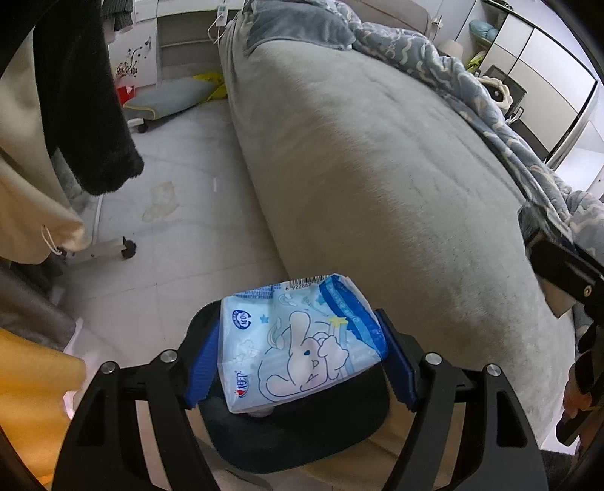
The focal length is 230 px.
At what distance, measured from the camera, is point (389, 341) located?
8.9 cm

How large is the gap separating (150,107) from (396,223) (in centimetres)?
106.5

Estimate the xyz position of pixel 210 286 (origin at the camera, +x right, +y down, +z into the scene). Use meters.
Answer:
(-0.220, 0.091, 0.540)

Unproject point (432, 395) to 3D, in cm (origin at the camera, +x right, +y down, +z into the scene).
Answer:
(4.1, 4.5, 5.3)

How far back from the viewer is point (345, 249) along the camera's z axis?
0.285 metres

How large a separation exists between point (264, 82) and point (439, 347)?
0.635 metres

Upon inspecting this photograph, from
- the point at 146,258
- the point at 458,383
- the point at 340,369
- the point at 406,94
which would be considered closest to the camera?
the point at 458,383

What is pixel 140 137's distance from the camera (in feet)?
2.445

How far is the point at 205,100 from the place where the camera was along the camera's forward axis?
37.86 inches

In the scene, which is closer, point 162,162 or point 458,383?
point 458,383

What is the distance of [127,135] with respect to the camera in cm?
25.4

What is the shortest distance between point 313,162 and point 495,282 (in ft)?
0.942

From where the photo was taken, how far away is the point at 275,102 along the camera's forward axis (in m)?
0.430

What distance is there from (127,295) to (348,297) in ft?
1.933

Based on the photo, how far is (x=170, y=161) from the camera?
713mm

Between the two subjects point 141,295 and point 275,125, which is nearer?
point 275,125

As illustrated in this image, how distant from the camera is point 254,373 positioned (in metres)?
0.090

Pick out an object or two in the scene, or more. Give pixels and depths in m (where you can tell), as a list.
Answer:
- black bin (302, 434)
- blue tissue pack (302, 347): 0.100 m
